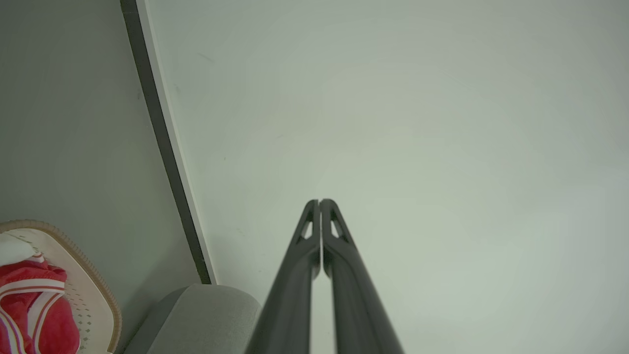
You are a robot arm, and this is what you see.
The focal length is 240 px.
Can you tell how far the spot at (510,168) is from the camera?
The depth is 72.4 cm.
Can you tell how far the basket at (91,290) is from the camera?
The depth is 37.7 cm.
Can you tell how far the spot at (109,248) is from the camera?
The depth is 55.1 cm.
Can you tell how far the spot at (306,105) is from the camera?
The depth is 66.0 cm.
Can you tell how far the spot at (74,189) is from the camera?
The depth is 46.5 cm.
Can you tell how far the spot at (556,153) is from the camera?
The depth is 69.3 cm.
